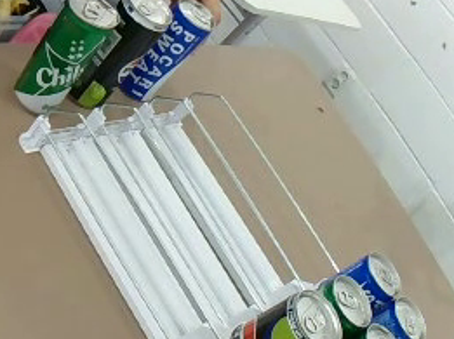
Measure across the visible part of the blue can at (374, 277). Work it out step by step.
Physical size ≈ 5.2 cm
Endpoints: (360, 259), (392, 300)
Size in the image = √((392 - 360)² + (300 - 259)²) = 52 px
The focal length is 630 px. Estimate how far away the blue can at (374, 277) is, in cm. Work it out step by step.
Depth = focal length · physical size / size in the image = 630 · 5.2 / 52 = 63.0 cm
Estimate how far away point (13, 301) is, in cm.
50.0
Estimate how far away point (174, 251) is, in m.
0.637
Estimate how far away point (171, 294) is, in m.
0.603
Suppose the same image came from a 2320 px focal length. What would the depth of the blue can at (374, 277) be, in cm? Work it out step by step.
Depth = focal length · physical size / size in the image = 2320 · 5.2 / 52 = 232.0 cm
